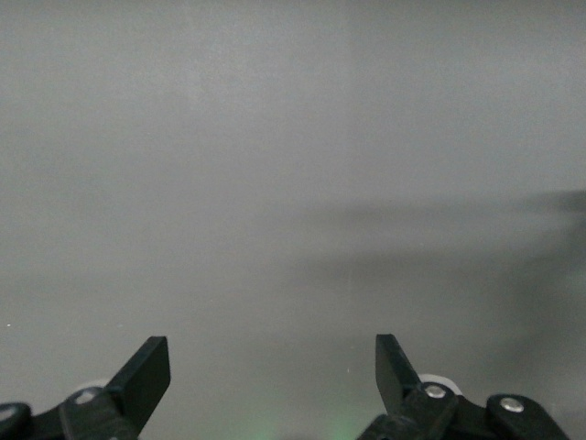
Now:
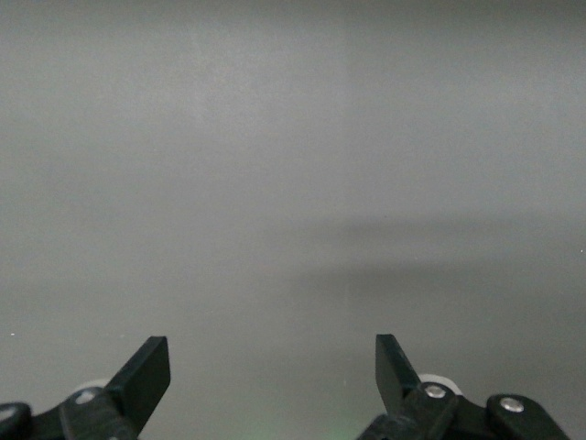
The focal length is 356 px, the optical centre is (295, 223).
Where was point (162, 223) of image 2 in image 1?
[158, 209]
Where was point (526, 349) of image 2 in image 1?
[533, 335]
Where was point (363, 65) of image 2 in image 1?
[367, 40]
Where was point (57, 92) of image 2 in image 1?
[43, 72]
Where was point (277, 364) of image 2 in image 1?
[279, 352]
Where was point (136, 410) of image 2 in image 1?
on the gripper
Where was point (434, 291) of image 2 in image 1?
[440, 276]
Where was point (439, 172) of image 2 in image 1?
[446, 154]
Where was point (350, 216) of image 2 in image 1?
[353, 201]
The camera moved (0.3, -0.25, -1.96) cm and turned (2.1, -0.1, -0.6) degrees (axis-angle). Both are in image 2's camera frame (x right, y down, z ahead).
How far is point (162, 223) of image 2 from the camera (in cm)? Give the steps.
In image 1: (158, 209)
Lens distortion: small
Corrected for the turn = (158, 209) rotated by (-2.1, 0.1, 0.6) degrees = (159, 221)
Disparity in x = 159 − 162 = -3 px, too small to triangulate
Estimated depth ≈ 55.0 cm
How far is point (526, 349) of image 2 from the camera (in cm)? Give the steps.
In image 1: (533, 335)
Lens distortion: small
Corrected for the turn = (533, 335) rotated by (-2.1, 0.1, 0.6) degrees = (536, 352)
Disparity in x = 536 − 526 = 10 px
Pixels from centre = 536 − 295 = 241 px
Depth = (focal length × move right − pixels from centre × move ahead) ÷ disparity = (356 × 0.3 − 241 × (-1.96)) ÷ 10 = (106.8 − (-472.36)) ÷ 10 = 579.16 ÷ 10 = 57.9 cm
